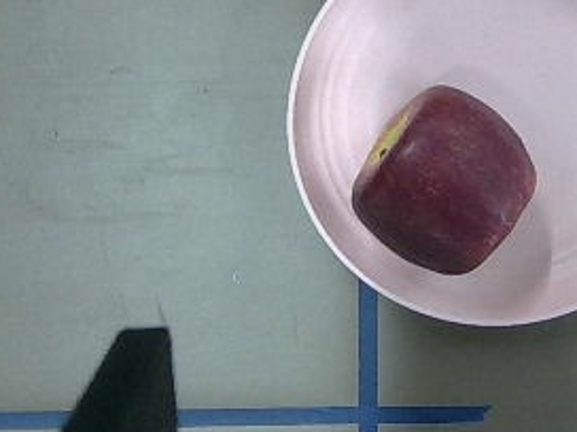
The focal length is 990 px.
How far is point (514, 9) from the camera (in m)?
0.468
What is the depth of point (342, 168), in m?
0.476
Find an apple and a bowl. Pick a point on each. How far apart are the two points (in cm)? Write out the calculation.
Apple: pixel (446, 183), depth: about 40.7 cm
Bowl: pixel (525, 9), depth: about 46.8 cm
Difference across the image: about 8.7 cm
Depth difference = 46.8 - 40.7 = 6.1 cm
Distance = sqrt(difference across the image^2 + depth difference^2) = sqrt(8.7^2 + 6.1^2) = 10.6 cm
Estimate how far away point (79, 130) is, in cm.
47.9
